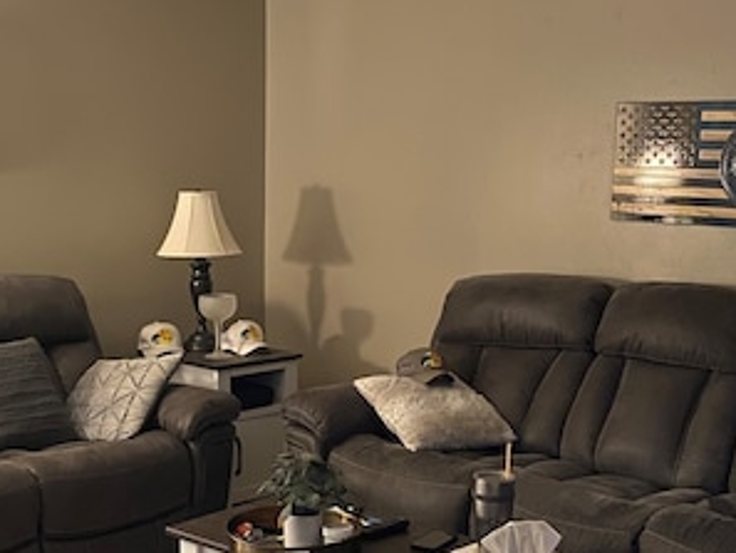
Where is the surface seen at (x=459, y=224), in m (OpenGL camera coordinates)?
(0.37, 0.21, -4.93)

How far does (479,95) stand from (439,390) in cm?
135

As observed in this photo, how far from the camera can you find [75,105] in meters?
4.88

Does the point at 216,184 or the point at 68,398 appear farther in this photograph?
the point at 216,184

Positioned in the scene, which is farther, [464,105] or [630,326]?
[464,105]

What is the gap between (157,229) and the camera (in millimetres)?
5246

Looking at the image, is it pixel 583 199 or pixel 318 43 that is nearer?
pixel 583 199

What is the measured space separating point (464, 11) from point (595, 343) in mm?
1539

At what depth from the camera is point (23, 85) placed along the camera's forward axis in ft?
15.4

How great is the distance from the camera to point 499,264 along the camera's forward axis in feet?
15.8

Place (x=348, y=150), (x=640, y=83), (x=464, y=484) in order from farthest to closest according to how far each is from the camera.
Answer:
1. (x=348, y=150)
2. (x=640, y=83)
3. (x=464, y=484)

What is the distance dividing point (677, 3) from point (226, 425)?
7.09 ft

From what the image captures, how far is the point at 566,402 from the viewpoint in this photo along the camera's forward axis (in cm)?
411

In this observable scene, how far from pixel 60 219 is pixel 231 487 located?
1341 mm

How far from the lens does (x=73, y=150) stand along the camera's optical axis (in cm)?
488

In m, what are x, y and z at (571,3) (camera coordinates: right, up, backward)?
(0.76, 1.02, -4.56)

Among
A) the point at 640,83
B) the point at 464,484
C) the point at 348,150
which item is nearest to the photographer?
the point at 464,484

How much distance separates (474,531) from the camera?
323cm

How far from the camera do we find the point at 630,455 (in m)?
3.86

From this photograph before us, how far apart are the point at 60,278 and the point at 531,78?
1986 millimetres

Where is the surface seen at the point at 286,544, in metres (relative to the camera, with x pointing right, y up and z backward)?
(-0.20, -0.65, -2.88)

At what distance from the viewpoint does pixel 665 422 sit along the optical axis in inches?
151

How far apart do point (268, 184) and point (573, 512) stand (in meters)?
2.77
